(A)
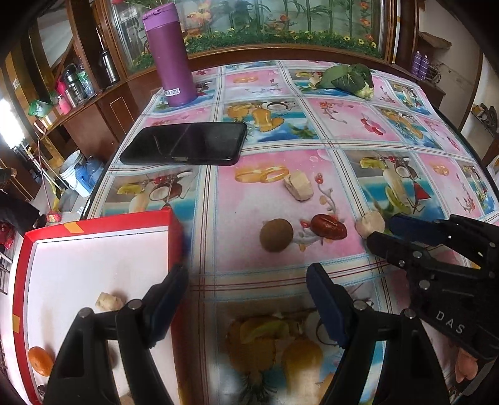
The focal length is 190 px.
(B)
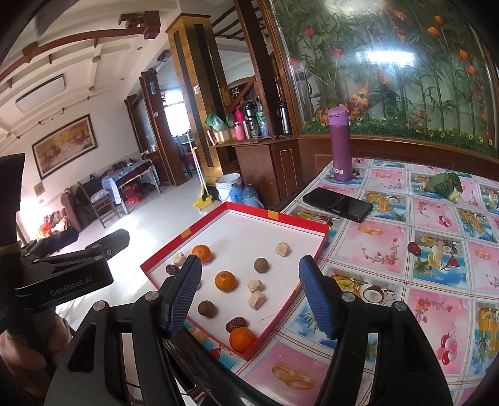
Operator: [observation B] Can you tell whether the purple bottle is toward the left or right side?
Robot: right
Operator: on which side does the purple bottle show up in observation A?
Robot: left
